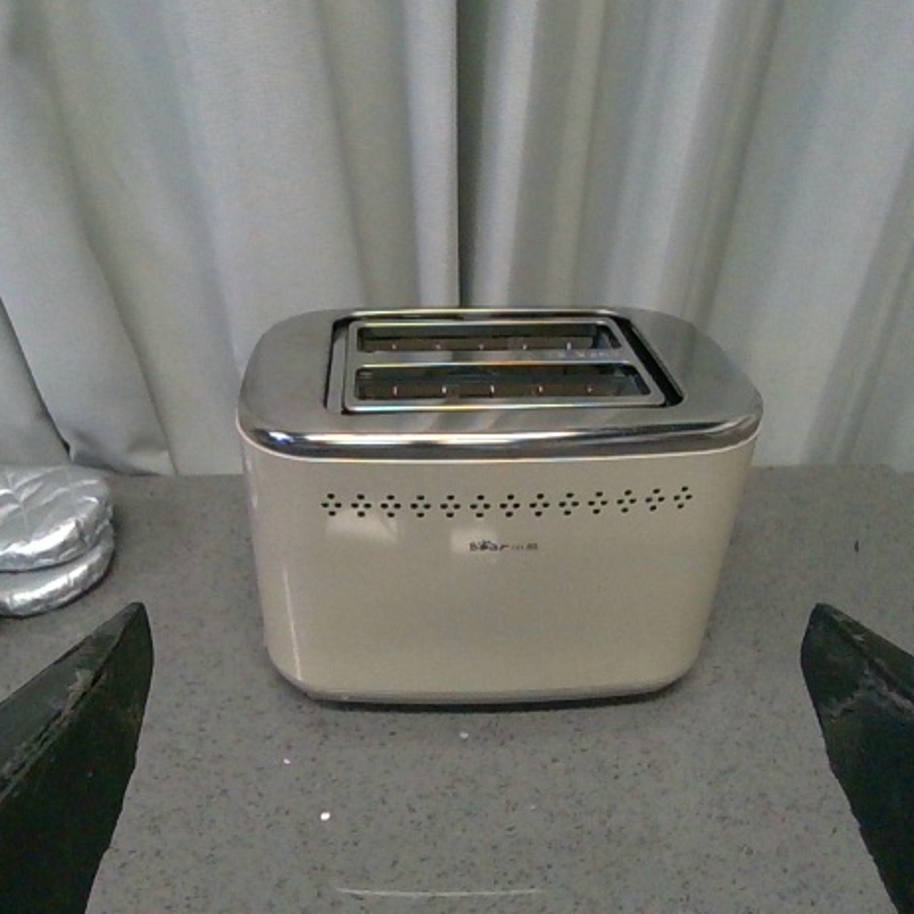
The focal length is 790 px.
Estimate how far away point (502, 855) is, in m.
0.36
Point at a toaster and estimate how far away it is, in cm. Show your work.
Position in the image: (496, 492)
Edges: (249, 508), (737, 503)
Size in pixels = sqrt((737 - 249)^2 + (508 - 503)^2) = 488 px
True size ≈ 23.1 cm
Depth = focal length * true size / size in pixels = 790 * 23.1 / 488 = 37.4 cm
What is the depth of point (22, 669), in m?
0.47
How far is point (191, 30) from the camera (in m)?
0.46
